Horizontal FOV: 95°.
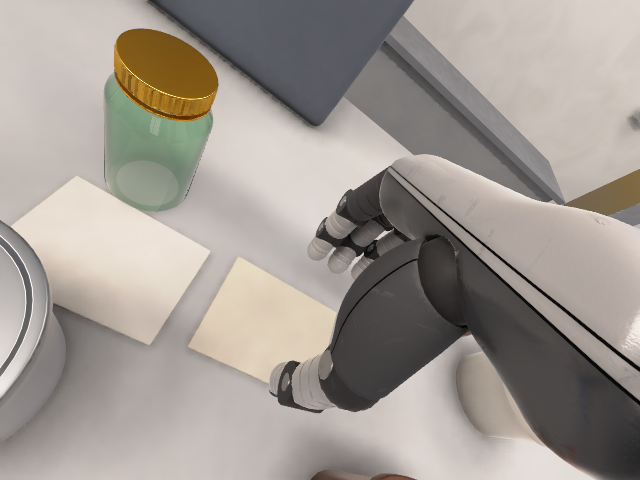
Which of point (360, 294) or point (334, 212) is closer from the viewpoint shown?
point (360, 294)

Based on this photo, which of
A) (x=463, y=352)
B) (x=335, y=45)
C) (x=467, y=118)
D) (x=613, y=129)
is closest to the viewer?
(x=335, y=45)

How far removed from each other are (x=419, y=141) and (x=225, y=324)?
204.1cm

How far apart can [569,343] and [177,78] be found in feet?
0.738

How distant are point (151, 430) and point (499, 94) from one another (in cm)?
330.5

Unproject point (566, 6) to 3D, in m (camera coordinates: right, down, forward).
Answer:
(1.774, -1.680, 2.125)

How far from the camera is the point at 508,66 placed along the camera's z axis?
247.0 cm

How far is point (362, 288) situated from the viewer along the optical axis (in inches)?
4.42

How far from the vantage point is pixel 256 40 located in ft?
1.279

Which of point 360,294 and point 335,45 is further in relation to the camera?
point 335,45

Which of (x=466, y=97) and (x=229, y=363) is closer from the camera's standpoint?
(x=229, y=363)

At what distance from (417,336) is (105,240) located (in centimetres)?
25.2

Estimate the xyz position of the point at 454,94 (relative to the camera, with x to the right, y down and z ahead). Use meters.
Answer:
(0.779, -0.843, 1.711)

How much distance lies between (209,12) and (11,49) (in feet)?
0.701

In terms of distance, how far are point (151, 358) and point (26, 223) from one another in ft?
0.442

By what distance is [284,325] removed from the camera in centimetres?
29.0

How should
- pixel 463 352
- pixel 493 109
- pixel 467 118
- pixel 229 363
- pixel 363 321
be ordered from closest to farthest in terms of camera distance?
1. pixel 363 321
2. pixel 229 363
3. pixel 463 352
4. pixel 467 118
5. pixel 493 109

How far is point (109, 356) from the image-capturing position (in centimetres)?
21.1

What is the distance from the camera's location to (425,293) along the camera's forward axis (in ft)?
0.325

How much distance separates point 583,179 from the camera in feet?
9.826

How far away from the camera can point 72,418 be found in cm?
18.8

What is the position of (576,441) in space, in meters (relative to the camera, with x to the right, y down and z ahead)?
(0.056, 0.044, 0.064)

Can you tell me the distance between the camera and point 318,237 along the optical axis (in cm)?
25.2
